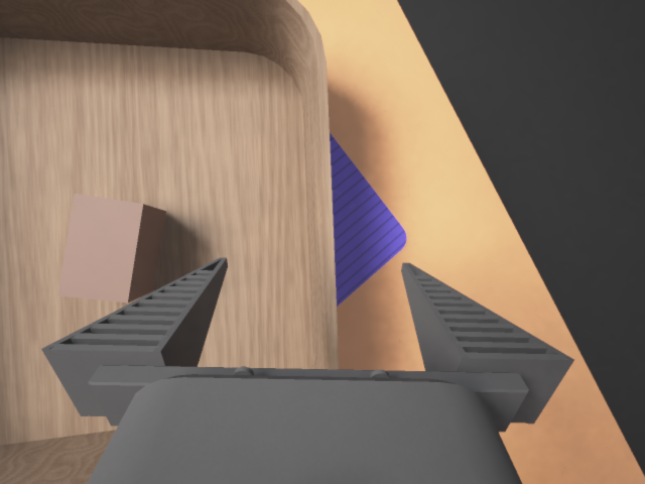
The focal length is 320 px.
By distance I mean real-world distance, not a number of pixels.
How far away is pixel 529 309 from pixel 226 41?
35.6 cm

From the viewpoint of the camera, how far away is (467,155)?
0.989ft

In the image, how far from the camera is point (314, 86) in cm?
21.0

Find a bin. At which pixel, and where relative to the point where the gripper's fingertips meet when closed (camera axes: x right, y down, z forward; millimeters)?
[175, 145], offset (-111, -85, 105)

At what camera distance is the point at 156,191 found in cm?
25.0

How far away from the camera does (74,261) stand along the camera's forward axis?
19.6 cm

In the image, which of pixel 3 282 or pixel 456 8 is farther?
pixel 456 8

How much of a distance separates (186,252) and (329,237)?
0.405 ft

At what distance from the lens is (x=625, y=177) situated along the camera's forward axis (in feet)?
3.94

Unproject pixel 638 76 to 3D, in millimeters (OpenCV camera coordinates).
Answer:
(1179, -619, 1210)

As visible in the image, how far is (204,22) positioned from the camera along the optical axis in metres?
0.22

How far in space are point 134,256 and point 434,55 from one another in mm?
1166

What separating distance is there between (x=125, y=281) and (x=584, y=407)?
42.8cm

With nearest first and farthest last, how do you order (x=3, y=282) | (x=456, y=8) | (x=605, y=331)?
(x=3, y=282) → (x=456, y=8) → (x=605, y=331)

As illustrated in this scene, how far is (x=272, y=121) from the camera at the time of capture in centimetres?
26.5

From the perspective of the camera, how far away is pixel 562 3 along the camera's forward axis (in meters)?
1.15

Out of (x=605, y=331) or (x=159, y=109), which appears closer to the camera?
(x=159, y=109)

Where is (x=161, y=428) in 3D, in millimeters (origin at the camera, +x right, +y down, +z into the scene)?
(-32, 37, 65)
